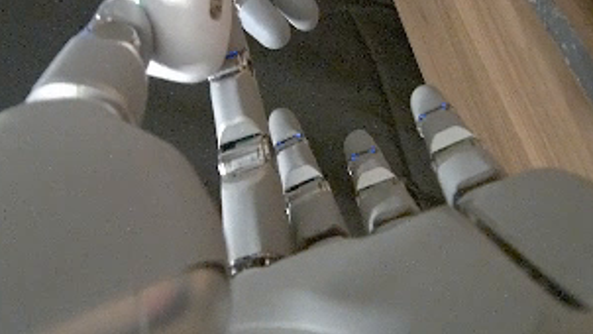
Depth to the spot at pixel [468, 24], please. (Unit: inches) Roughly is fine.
~14 in
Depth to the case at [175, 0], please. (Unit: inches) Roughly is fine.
~4 in
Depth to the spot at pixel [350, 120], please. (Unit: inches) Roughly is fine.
~22 in
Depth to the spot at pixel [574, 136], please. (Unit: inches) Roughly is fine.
~10 in
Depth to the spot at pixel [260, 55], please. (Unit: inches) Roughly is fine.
~25 in
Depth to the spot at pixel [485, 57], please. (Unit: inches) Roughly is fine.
~14 in
